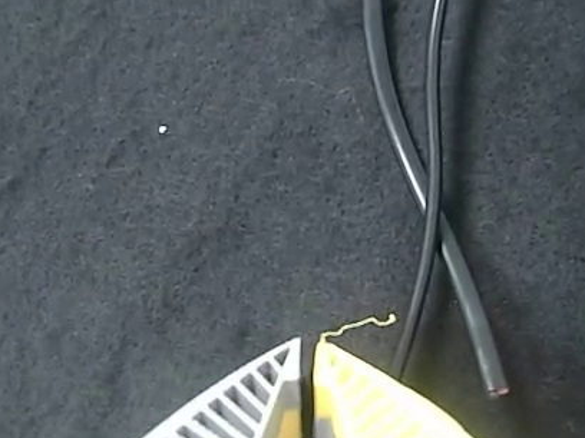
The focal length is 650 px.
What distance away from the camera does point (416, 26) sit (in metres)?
0.16

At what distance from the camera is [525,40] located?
151mm

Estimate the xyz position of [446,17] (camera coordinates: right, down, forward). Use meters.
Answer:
(0.037, -0.049, 0.158)

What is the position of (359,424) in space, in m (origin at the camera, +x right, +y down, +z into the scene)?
(0.011, 0.033, 0.104)

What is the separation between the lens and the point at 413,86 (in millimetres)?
159

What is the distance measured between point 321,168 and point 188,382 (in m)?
0.07

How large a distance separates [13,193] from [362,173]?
102 mm

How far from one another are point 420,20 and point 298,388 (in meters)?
0.10

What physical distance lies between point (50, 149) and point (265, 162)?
0.07 m

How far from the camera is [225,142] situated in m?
0.17

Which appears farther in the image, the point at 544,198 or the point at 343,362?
the point at 544,198

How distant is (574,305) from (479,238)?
2.5 centimetres

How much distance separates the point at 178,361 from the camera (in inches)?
6.68

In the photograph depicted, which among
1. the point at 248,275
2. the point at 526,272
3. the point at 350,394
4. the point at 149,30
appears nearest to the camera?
the point at 350,394

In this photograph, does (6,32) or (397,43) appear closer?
(397,43)

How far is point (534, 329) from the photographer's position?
140 millimetres

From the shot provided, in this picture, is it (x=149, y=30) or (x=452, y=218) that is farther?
(x=149, y=30)

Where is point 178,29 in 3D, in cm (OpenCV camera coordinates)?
(-3.1, -5.2, 18.4)

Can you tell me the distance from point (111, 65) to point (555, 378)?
0.468ft

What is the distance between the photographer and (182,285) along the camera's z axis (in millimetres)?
172

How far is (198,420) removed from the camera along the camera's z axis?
0.11 m

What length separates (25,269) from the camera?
0.19 m

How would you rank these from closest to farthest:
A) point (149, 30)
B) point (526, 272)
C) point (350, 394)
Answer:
1. point (350, 394)
2. point (526, 272)
3. point (149, 30)
